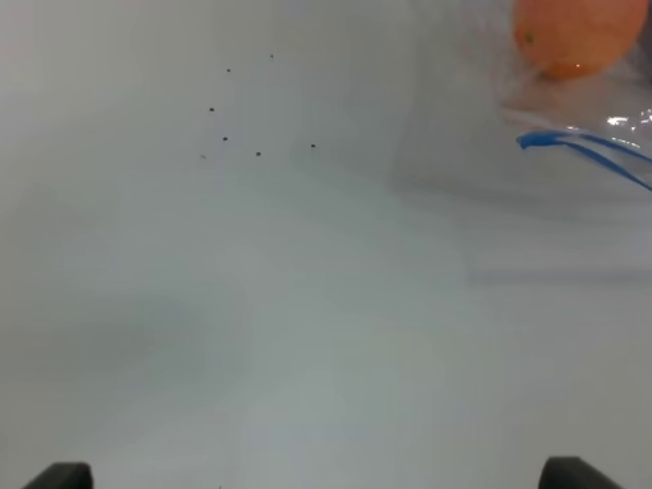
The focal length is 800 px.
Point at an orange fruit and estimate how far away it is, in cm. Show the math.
Pixel: (571, 39)
Opposite edges: (514, 39), (636, 39)
Span in the image = 636 − 514 = 122 px
Actual span ≈ 7.4 cm
Distance from the camera = focal length × actual span / span in the image = 800 × 7.4 / 122 = 48.5 cm
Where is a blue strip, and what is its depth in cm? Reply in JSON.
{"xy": [540, 138], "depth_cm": 49.0}
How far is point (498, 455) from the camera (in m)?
0.420
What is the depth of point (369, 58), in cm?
50.1
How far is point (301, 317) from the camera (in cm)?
44.3
